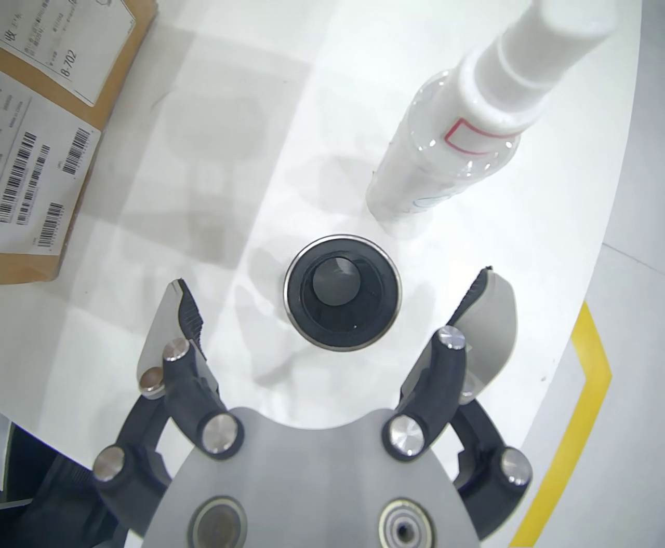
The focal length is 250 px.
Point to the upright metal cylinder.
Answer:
(342, 297)

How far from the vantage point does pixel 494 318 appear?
0.277 ft

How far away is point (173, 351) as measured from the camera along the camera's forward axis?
7.8 cm

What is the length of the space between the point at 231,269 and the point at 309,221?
0.214 ft

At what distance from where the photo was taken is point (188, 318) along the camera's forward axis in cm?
9.7

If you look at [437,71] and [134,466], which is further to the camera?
[437,71]

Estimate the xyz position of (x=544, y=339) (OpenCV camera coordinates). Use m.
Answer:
(0.162, 0.055, 0.167)

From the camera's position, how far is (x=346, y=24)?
17.1cm

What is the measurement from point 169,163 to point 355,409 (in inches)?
8.82

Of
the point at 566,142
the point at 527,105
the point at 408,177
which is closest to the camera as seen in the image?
the point at 527,105

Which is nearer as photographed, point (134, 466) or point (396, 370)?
point (134, 466)

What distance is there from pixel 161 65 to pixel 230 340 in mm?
214

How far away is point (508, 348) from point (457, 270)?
0.316ft

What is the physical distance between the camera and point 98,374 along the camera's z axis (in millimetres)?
181

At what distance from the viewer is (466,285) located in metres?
0.170

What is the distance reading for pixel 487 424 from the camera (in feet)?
0.242

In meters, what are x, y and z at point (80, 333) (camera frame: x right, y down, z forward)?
(-0.186, 0.055, 0.182)

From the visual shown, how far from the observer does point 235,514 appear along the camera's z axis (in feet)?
0.140
